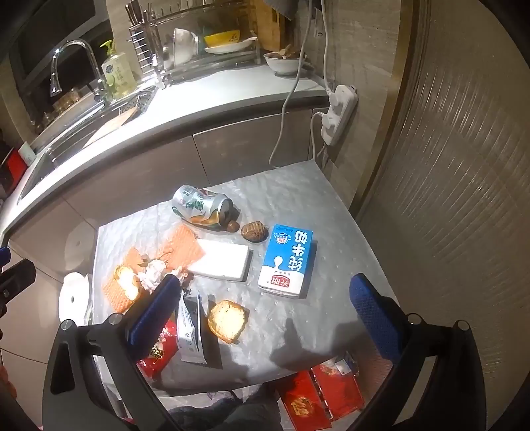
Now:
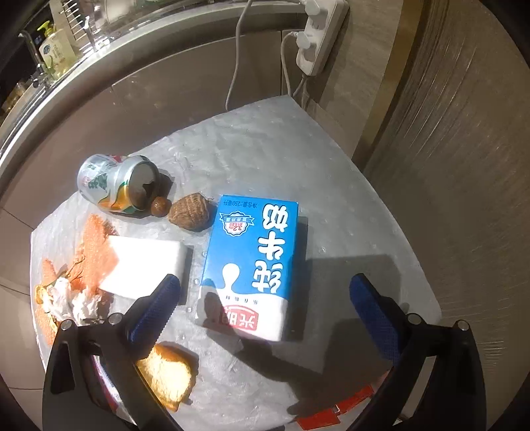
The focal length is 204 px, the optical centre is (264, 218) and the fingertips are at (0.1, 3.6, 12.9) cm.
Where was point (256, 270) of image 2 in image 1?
[290, 260]
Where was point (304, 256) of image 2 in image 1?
[314, 259]
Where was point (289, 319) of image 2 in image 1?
[304, 285]
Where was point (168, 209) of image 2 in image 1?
[238, 228]
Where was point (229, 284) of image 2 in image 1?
[277, 266]
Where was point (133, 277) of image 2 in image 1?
[216, 263]
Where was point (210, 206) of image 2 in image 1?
[265, 229]
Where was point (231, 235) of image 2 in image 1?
[279, 244]
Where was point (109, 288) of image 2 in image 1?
[196, 269]
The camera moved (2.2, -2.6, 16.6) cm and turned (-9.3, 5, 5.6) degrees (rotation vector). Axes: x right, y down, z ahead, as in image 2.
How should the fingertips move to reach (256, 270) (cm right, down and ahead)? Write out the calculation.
In image 1: (290, 260)
Lens distortion: small
Without the rotation = (290, 260) rotated by (9.3, -5, -5.6) degrees = (274, 224)
Shift in y = 224 − 270 = -46 px
Pixels from centre = 224 − 218 = 6 px
Depth = (focal length × move down − pixels from centre × move ahead) ÷ shift = (204 × (-2.6) − 6 × 16.6) ÷ (-46) = (-530.4 − 99.6) ÷ (-46) = -630 ÷ (-46) = 13.7 cm
Right of the camera = (x − centre x) × depth ÷ focal length = (256 − 264) × 13.7 ÷ 204 = -0.5 cm
Down from the camera = (y − centre y) × depth ÷ focal length = (270 − 218) × 13.7 ÷ 204 = 3.5 cm
Offset = (right, down, depth) − fingertips = (-0.5, 3.5, 13.7) − (0.1, 3.6, 12.9) = (-0.6, -0.1, 0.8) cm
Between the fingers? maybe
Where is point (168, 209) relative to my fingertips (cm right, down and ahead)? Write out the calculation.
In image 1: (238, 228)
Lens distortion: too large to triangulate
Estimated depth ≈ 20.6 cm
Right of the camera ≈ -10.5 cm
Down from the camera ≈ -0.9 cm
Offset = (right, down, depth) − fingertips = (-10.5, -0.9, 20.6) − (0.1, 3.6, 12.9) = (-10.6, -4.5, 7.7) cm
Between the fingers? no
